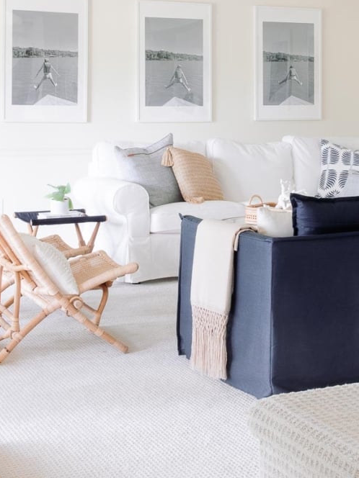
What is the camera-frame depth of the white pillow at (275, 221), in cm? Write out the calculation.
Edges: (256, 222), (293, 222)
Real size across the view ≈ 15.3 cm
Size in pixels = 293 - 256 = 37 px
Focal length ≈ 830 px
Distance from the camera = focal length · real size / size in pixels = 830 · 15.3 / 37 = 343.2 cm
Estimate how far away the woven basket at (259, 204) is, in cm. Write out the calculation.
Edges: (247, 224), (271, 201)
Real size across the view ≈ 19.5 cm
Size in pixels = √((271 - 247)² + (224 - 201)²) = 33 px
Distance from the camera = focal length · real size / size in pixels = 830 · 19.5 / 33 = 490.5 cm
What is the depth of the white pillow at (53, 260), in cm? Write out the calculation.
Edges: (28, 234), (75, 295)
Real size across the view ≈ 36.4 cm
Size in pixels = √((75 - 28)² + (295 - 234)²) = 77 px
Distance from the camera = focal length · real size / size in pixels = 830 · 36.4 / 77 = 392.4 cm
